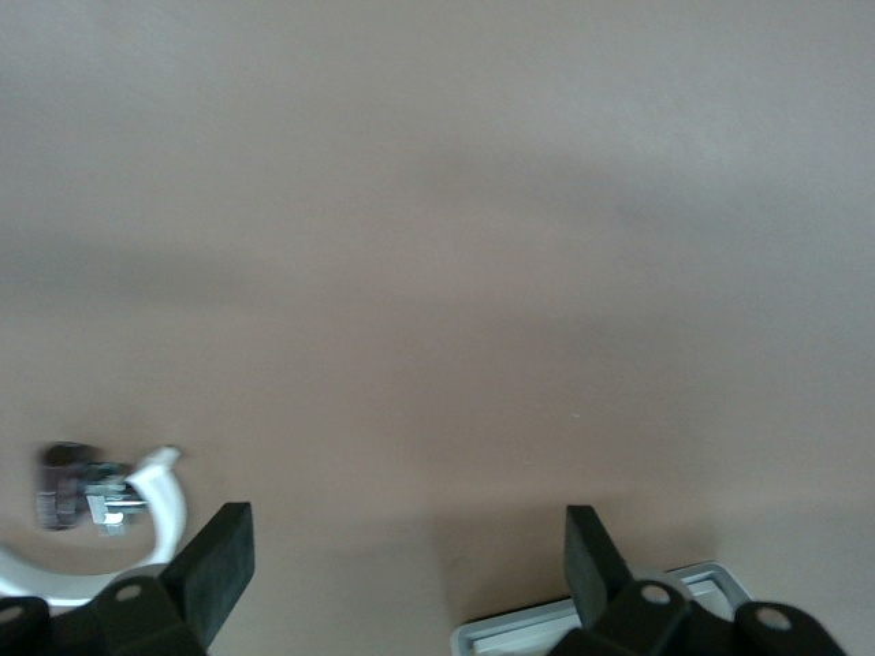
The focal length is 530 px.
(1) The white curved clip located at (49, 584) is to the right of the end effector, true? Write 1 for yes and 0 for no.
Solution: 0
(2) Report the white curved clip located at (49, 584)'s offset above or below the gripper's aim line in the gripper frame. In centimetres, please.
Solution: 16.8 cm down
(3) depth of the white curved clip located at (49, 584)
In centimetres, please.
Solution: 43.4 cm
